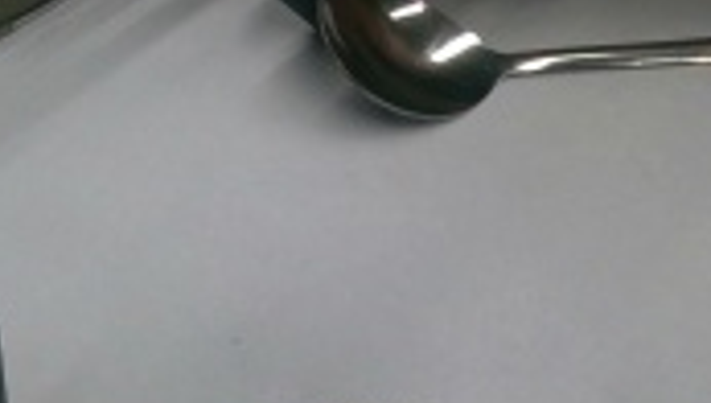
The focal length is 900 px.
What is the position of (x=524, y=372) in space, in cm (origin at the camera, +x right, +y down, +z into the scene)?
(3.2, 3.2, 16.6)

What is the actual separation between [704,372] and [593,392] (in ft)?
0.078

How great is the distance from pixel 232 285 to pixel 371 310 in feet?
0.091

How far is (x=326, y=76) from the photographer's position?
22.6cm

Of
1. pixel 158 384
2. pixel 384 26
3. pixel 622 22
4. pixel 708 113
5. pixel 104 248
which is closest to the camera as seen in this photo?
pixel 158 384

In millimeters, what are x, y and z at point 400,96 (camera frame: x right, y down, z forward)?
(10, -23, 207)

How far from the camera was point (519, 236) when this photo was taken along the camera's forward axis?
0.630 ft

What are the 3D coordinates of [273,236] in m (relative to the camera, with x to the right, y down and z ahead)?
(-0.017, 0.008, 0.186)

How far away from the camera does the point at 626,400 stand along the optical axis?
16.3 centimetres

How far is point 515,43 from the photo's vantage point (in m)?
0.244

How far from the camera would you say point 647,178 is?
209mm

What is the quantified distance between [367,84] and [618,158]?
0.062 m

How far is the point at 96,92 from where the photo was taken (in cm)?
21.4

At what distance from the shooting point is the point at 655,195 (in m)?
0.205

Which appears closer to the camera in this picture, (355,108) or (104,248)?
(104,248)

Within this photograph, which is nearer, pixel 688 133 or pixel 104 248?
pixel 104 248

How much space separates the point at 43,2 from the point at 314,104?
0.075 metres

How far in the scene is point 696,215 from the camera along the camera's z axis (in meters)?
0.201

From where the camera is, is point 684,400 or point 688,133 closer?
point 684,400

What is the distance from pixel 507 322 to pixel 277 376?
1.85 inches

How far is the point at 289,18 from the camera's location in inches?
9.51

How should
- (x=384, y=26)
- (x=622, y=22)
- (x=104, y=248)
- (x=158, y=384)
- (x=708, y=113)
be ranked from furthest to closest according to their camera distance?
(x=622, y=22) > (x=708, y=113) > (x=384, y=26) > (x=104, y=248) > (x=158, y=384)
